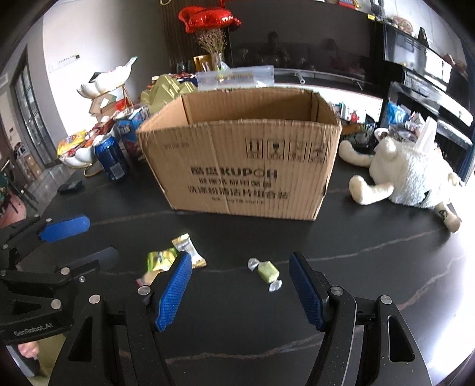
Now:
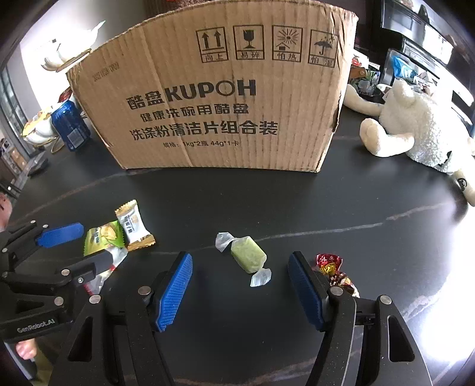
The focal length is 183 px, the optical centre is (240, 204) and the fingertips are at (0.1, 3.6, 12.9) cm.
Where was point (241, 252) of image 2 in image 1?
[263, 270]
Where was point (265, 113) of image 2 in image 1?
[281, 187]
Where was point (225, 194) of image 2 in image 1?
[252, 234]
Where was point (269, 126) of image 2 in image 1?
[283, 194]
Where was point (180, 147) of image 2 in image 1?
[224, 201]
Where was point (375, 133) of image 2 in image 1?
[359, 188]
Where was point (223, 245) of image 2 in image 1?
[253, 266]
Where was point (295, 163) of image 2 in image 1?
[299, 215]
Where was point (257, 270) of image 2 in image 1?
[273, 281]
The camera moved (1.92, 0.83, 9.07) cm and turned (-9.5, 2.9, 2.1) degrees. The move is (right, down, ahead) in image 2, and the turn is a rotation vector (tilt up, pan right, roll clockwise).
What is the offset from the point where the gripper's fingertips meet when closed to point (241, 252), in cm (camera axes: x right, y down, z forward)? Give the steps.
Same point in image 1: (263, 270)
Lens distortion: too large to triangulate
Estimated depth ≈ 12.5 cm
Right of the camera = (x - centre x) · depth / focal length = (241 - 240) · 12.5 / 183 = 0.1 cm
Down from the camera = (y - centre y) · depth / focal length = (252 - 204) · 12.5 / 183 = 3.3 cm
Offset = (right, down, depth) - fingertips = (0.1, 3.3, 12.5) - (0.1, 3.6, 12.9) = (0.0, -0.3, -0.4) cm
Between the fingers? yes
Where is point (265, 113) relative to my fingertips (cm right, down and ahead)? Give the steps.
Same point in image 1: (281, 187)
Lens distortion: too large to triangulate
Estimated depth ≈ 11.9 cm
Right of the camera ≈ 1.8 cm
Down from the camera ≈ -6.5 cm
Offset = (right, down, depth) - fingertips = (1.8, -6.5, 11.9) - (0.1, 3.6, 12.9) = (1.7, -10.1, -1.0) cm
Between the fingers? no
